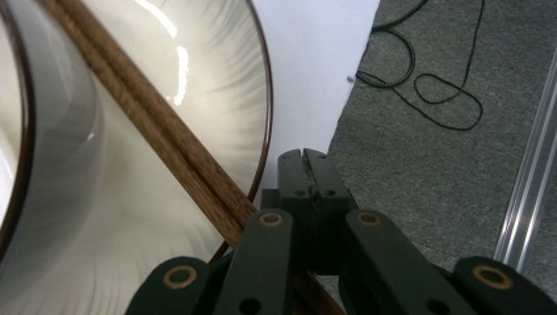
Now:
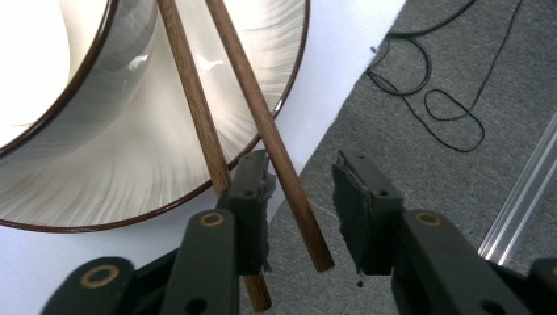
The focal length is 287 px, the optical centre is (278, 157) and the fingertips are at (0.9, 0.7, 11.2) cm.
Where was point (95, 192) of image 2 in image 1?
[79, 300]
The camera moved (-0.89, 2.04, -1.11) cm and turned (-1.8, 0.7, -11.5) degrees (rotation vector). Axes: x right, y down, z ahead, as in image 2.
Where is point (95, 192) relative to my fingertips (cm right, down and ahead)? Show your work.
Match in image 1: (79, 300)
Lens distortion: small
With the camera's turn undone = (79, 300) rotated by (1.8, -0.7, 11.5) degrees = (53, 248)
Disparity in y = 248 - 192 = 56 px
Pixels from centre = 248 - 157 = 91 px
Depth = (focal length * move down - pixels from centre * move ahead) / disparity = (287 * 2.04 - 91 * (-1.11)) / 56 = (585.48 - (-101.01)) / 56 = 686.49 / 56 = 12.3 cm
Right of the camera = (x - centre x) * depth / focal length = (95 - 278) * 12.3 / 287 = -7.8 cm
Down from the camera = (y - centre y) * depth / focal length = (192 - 157) * 12.3 / 287 = 1.5 cm
From the fingertips = (right, down, depth) - fingertips = (-7.8, 1.5, 12.3) - (0.9, 0.7, 11.2) = (-8.7, 0.8, 1.1) cm
Between the fingers? no
